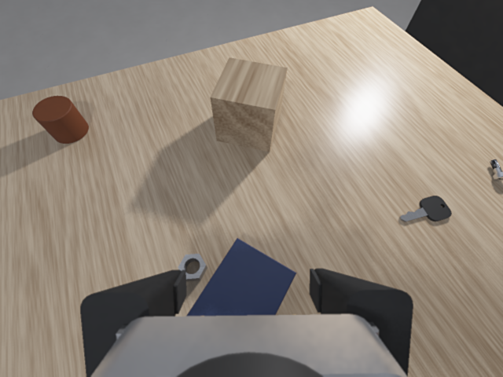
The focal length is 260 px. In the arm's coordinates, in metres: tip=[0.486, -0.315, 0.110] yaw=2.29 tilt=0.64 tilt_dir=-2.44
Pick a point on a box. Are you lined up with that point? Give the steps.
Box: at (244, 285)
Spot straight below the gripper: (247, 291)
Gap right in the picture ≈ -0.002 m
Gap up in the picture ≈ 0.005 m
Picture right, in the arm's axes = (cos(yaw), sin(yaw)) = (cos(2.29), sin(2.29)) = (-0.659, 0.752)
Picture up, in the arm's axes = (-sin(yaw), cos(yaw)) = (-0.752, -0.659)
Move = gap right × picture right + gap up × picture up = -0.002 × (-0.659, 0.752) + 0.005 × (-0.752, -0.659) = (-0.002, -0.005) m
Goal = tip + move = (0.486, -0.315) + (-0.002, -0.005) = (0.484, -0.320) m
Length of the move = √((-0.002)² + (-0.005)²) = 0.005 m
Lined up (within 0.02 m)? 0.005 < 0.02, so yes
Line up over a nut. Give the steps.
Nut: at (189, 260)
Spot straight below the gripper: (247, 291)
Gap right in the picture ≈ -0.047 m
Gap up in the picture ≈ 0.027 m
Picture right, in the arm's axes = (cos(yaw), sin(yaw)) = (cos(2.29), sin(2.29)) = (-0.659, 0.752)
Picture up, in the arm's axes = (-sin(yaw), cos(yaw)) = (-0.752, -0.659)
Move = gap right × picture right + gap up × picture up = -0.047 × (-0.659, 0.752) + 0.027 × (-0.752, -0.659) = (0.011, -0.053) m
Goal = tip + move = (0.486, -0.315) + (0.011, -0.053) = (0.497, -0.368) m
Length of the move = √(0.011² + (-0.053)²) = 0.054 m
Already lined up (within 0.02 m)? 0.054 ≥ 0.02, so no
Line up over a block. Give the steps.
Block: at (247, 103)
Spot straight below the gripper: (247, 291)
Gap right in the picture ≈ 0.001 m
Gap up in the picture ≈ 0.151 m
Picture right, in the arm's axes = (cos(yaw), sin(yaw)) = (cos(2.29), sin(2.29)) = (-0.659, 0.752)
Picture up, in the arm's axes = (-sin(yaw), cos(yaw)) = (-0.752, -0.659)
Move = gap right × picture right + gap up × picture up = 0.001 × (-0.659, 0.752) + 0.151 × (-0.752, -0.659) = (-0.114, -0.099) m
Goal = tip + move = (0.486, -0.315) + (-0.114, -0.099) = (0.372, -0.414) m
Length of the move = √((-0.114)² + (-0.099)²) = 0.151 m
Already lined up (within 0.02 m)? 0.151 ≥ 0.02, so no
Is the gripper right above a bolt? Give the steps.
Bolt: at (497, 171)
Spot straight below the gripper: (247, 291)
Gap right in the picture ≈ 0.252 m
Gap up in the picture ≈ 0.114 m
Picture right, in the arm's axes = (cos(yaw), sin(yaw)) = (cos(2.29), sin(2.29)) = (-0.659, 0.752)
Picture up, in the arm's axes = (-sin(yaw), cos(yaw)) = (-0.752, -0.659)
Move = gap right × picture right + gap up × picture up = 0.252 × (-0.659, 0.752) + 0.114 × (-0.752, -0.659) = (-0.252, 0.114) m
Goal = tip + move = (0.486, -0.315) + (-0.252, 0.114) = (0.234, -0.201) m
Length of the move = √((-0.252)² + 0.114²) = 0.277 m
Lined up (within 0.02 m)? 0.277 ≥ 0.02, so no
